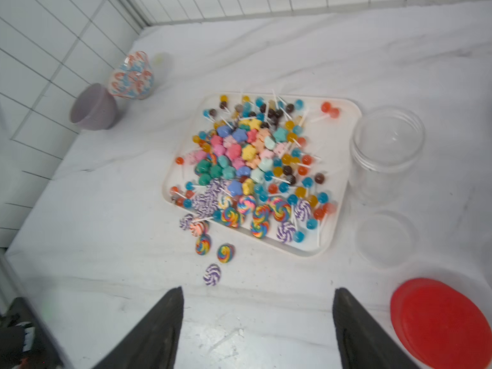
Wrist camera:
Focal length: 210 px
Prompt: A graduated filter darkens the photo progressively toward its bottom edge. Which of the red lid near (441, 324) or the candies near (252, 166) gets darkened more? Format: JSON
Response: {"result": "the red lid"}

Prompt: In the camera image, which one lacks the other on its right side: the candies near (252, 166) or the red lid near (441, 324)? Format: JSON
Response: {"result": "the red lid"}

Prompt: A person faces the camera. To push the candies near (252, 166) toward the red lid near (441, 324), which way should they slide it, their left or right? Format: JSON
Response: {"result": "left"}

